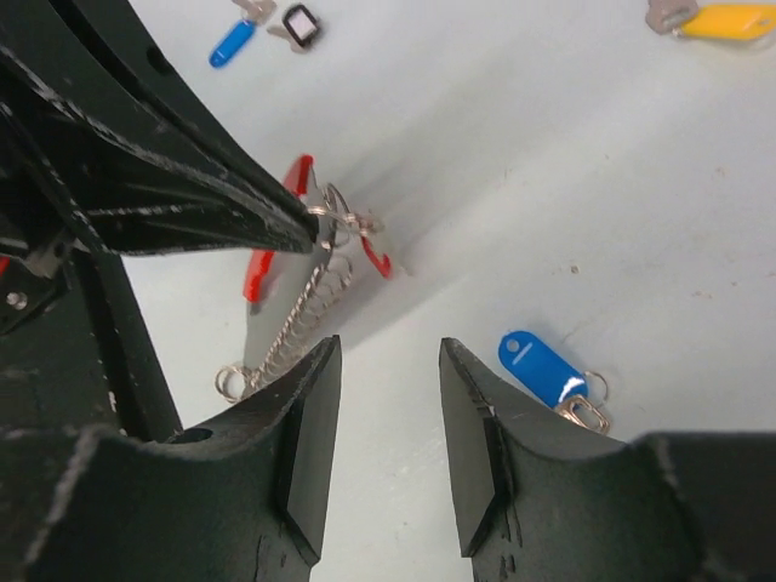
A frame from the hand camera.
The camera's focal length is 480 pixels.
Is the yellow key seen at column 718, row 21 beyond where the jaws end up after a 10 centimeters advance along their pointing direction? -> Yes.
Is the thin blue-capped key seen at column 526, row 357 beyond where the jaws end up after a 9 centimeters advance along their pointing direction? -> No.
Relative to the hand, does the thin blue-capped key seen at column 526, row 357 fall on the left or right? Reply in plain English. -> I'm going with right.
